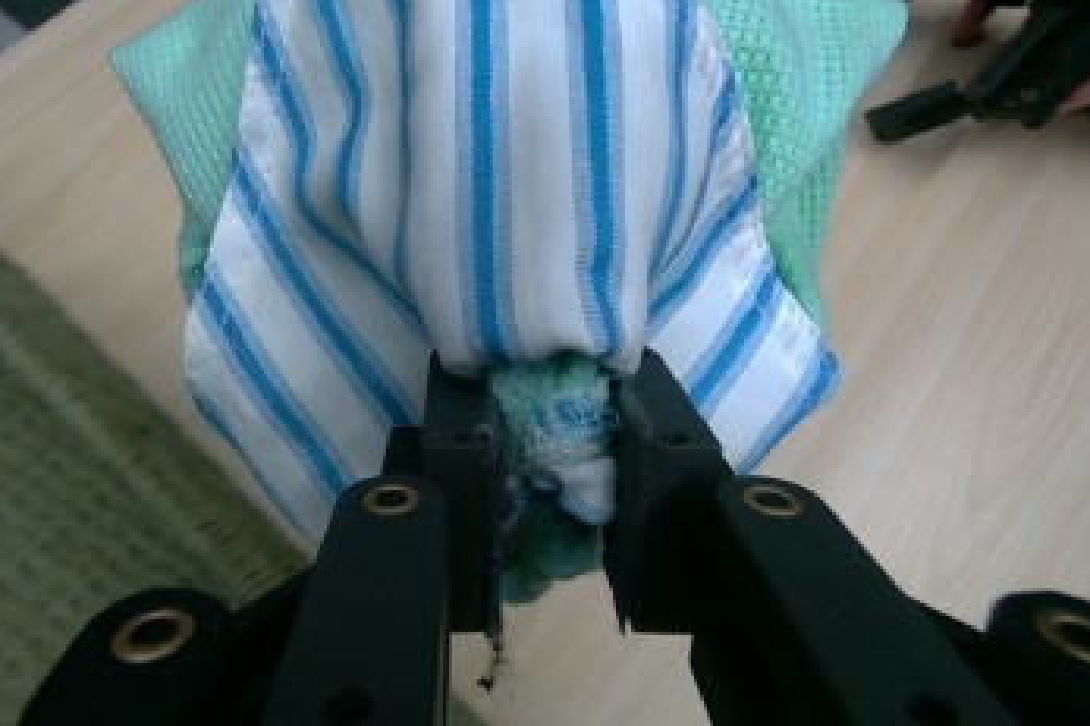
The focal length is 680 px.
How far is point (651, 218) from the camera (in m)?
0.083
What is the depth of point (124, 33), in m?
0.387
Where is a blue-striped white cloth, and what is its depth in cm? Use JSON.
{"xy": [491, 209], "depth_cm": 8.1}
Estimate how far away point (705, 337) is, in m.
0.102
